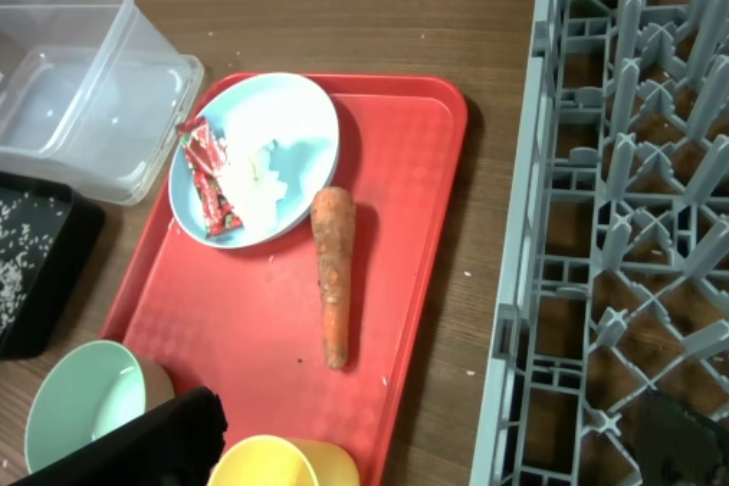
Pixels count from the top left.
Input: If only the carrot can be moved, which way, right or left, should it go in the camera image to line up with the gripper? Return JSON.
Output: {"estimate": "right"}
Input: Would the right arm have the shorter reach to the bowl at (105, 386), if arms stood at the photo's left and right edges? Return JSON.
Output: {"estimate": "no"}
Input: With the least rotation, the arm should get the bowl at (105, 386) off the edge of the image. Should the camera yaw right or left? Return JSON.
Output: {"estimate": "right"}
